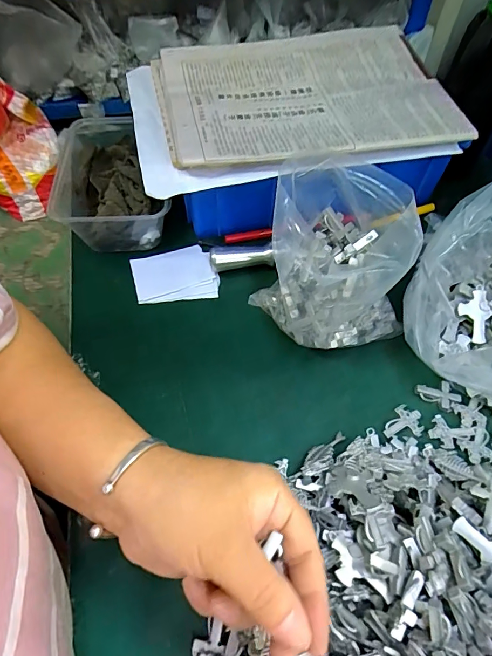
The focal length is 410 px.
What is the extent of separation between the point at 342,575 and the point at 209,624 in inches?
3.42

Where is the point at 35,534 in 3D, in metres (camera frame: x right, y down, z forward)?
(-0.101, 0.099, 0.195)

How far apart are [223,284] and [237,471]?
8.79 inches

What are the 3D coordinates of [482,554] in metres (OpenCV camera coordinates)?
(0.136, 0.131, 0.234)

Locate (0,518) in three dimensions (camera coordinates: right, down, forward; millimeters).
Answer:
(-107, 83, 177)

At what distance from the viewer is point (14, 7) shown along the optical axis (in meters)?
1.903

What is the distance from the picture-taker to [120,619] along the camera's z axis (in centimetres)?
25.3

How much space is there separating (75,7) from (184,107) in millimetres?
2394

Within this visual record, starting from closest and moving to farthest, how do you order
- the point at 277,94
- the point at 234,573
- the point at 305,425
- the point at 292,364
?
the point at 234,573 < the point at 305,425 < the point at 292,364 < the point at 277,94

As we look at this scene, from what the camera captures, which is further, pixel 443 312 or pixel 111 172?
pixel 111 172

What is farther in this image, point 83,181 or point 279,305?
point 83,181

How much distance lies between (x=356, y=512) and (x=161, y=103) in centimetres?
41.2

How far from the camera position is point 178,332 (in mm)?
372

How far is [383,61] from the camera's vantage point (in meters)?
0.424

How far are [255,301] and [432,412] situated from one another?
0.591ft

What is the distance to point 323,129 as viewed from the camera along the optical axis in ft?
1.206

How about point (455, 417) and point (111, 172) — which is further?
point (111, 172)

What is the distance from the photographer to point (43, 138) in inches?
64.51

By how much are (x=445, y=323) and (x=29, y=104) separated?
205.7 cm

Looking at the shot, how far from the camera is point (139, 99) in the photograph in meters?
0.418

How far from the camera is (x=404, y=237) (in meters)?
0.261

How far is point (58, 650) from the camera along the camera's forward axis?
0.626 ft

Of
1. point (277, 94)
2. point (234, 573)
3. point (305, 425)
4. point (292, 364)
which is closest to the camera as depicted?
point (234, 573)
